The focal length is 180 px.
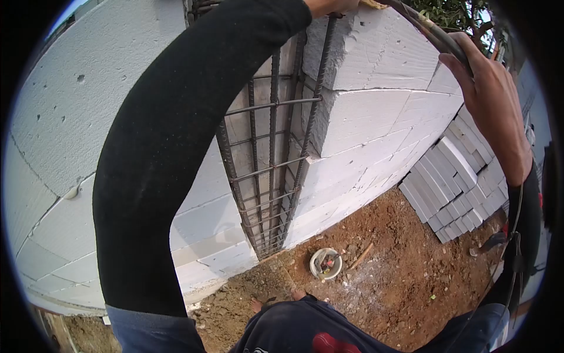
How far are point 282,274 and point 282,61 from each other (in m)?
1.380

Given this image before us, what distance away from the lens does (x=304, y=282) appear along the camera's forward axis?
1.304m

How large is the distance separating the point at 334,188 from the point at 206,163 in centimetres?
55.9

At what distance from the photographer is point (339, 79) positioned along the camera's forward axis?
0.259 m

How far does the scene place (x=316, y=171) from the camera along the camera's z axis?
0.505 metres

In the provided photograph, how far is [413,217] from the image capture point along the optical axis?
5.008 ft

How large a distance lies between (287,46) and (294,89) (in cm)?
9.8

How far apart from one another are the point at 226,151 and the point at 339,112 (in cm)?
23.5

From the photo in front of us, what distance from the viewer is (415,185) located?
4.922 ft

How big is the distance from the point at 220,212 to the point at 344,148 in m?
0.374

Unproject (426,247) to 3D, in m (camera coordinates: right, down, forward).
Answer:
(1.498, 0.619, 1.319)

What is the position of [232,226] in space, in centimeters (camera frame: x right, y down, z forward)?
(-14.5, 12.1, 53.1)

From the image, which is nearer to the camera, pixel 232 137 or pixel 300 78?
pixel 300 78

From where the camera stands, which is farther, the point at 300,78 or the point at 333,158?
the point at 333,158

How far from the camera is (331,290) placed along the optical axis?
1.249 meters

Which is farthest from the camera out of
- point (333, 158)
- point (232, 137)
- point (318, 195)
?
point (318, 195)

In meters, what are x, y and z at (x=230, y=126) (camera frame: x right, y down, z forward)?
(-0.107, -0.129, 0.363)

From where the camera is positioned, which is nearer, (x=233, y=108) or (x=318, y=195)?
(x=233, y=108)

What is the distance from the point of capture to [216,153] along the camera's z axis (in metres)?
0.280

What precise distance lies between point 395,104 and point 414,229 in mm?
1647

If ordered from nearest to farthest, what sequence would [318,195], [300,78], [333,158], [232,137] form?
1. [300,78]
2. [232,137]
3. [333,158]
4. [318,195]

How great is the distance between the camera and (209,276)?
99.4cm

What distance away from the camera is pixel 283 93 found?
1.156ft
